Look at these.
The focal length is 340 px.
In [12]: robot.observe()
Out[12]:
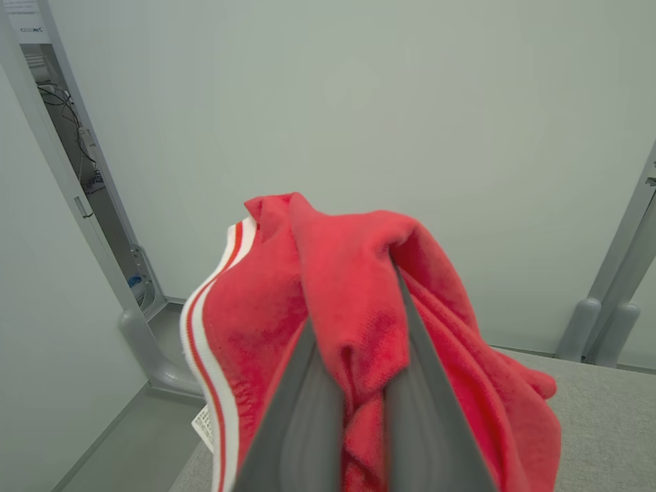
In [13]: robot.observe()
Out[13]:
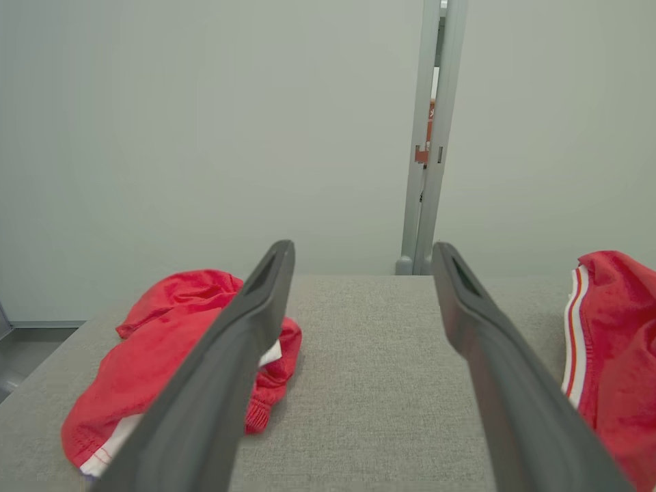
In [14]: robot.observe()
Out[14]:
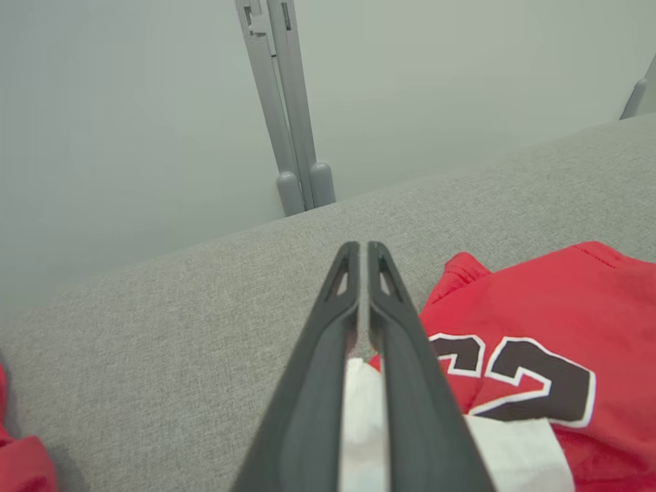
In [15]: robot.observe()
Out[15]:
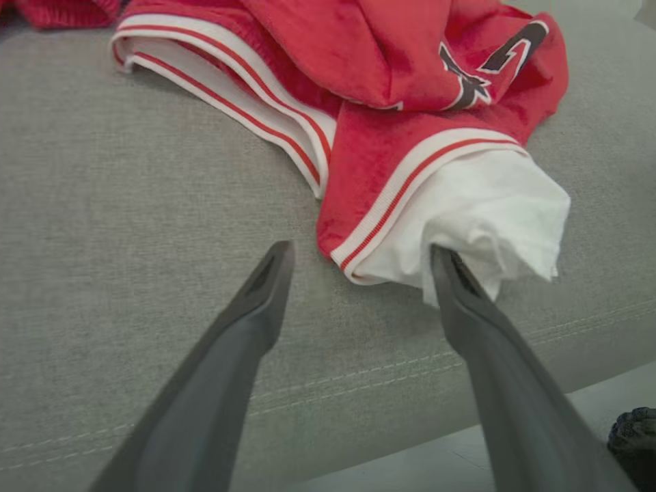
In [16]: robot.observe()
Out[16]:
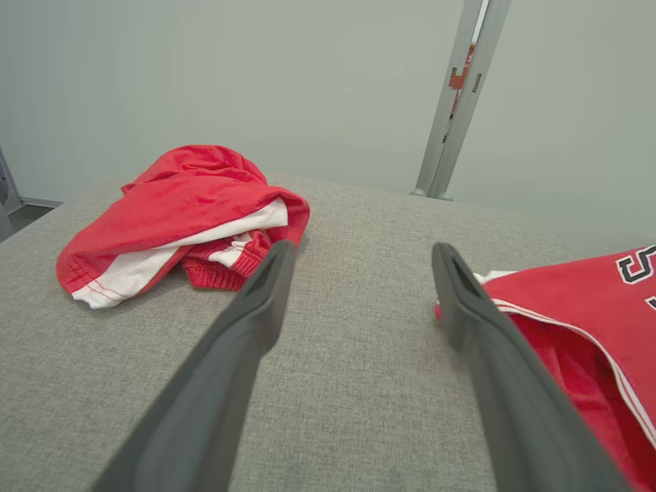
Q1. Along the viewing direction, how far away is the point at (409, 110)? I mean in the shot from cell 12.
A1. 0.49 metres

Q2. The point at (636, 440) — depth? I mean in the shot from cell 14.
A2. 0.12 metres

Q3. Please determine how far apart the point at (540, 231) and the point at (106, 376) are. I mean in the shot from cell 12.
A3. 0.76 metres

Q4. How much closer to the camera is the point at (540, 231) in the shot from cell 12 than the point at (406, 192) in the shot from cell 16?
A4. 0.24 metres

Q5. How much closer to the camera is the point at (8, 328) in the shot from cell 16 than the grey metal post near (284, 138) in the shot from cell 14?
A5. 0.36 metres

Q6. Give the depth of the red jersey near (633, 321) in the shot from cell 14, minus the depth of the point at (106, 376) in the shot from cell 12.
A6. -0.41 metres

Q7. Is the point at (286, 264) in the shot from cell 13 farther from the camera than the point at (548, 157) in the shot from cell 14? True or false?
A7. False

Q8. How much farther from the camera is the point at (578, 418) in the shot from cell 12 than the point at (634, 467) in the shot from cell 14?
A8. 0.15 metres

